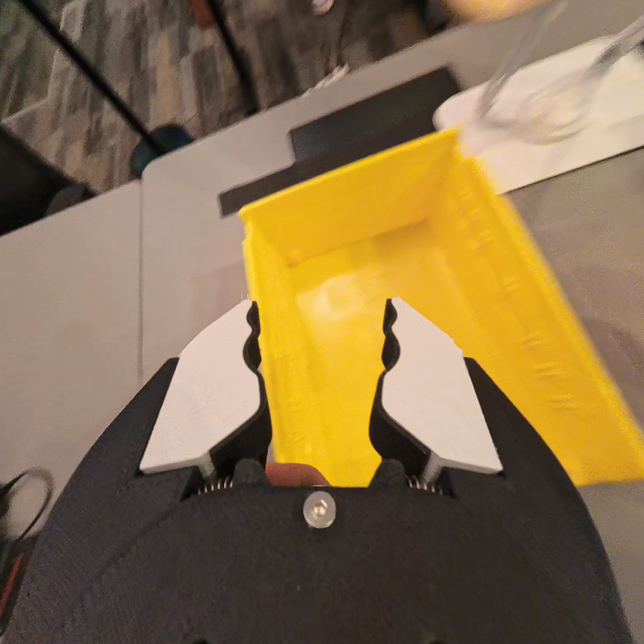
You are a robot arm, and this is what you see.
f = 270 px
[request] what's the real distance the point at column 353, row 439 to the point at column 639, row 254
Answer in a sentence.
[reply] Taking depth into account, the point at column 353, row 439 and the point at column 639, row 254 are 13.3 inches apart.
[request] Distance of the point at column 597, row 32 from the lens? Answer in a sentence.
[reply] Looking through the camera, the point at column 597, row 32 is about 13.8 inches away.
[request] Estimate how far the point at column 597, row 32 lies from the point at column 460, row 117 in the physical scene. Answer in a sentence.
[reply] Measured in 3D, the distance from the point at column 460, row 117 to the point at column 597, row 32 is 8.0 inches.
[request] Check whether the point at column 353, row 439 lies at a greater depth than the point at column 211, row 440. Write 1 for yes and 0 for no.
[reply] 1
[request] Depth of the point at column 639, row 254 from the viewer? Answer in a sentence.
[reply] In this image, the depth of the point at column 639, row 254 is roughly 10.5 inches.
